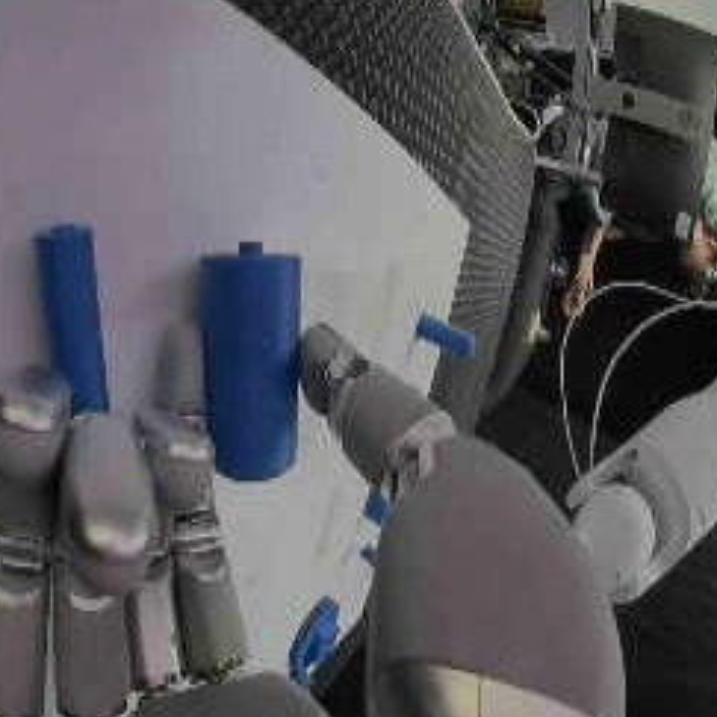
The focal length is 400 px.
For this image, determine the depth of the thick blue cylinder seen at (252, 352).
A) 5.8 centimetres
B) 12.1 centimetres
Answer: B
Is the thin blue rod seen at (72, 311) further away from the camera than the point at (219, 128)?
A) Yes
B) No
Answer: B
am i right that the point at (370, 72) is further from camera than the point at (299, 154)
A) Yes
B) No
Answer: A
i need the depth for the point at (231, 54)
A) 16.3 centimetres
B) 34.3 centimetres
C) 23.6 centimetres
D) 11.2 centimetres
Answer: D
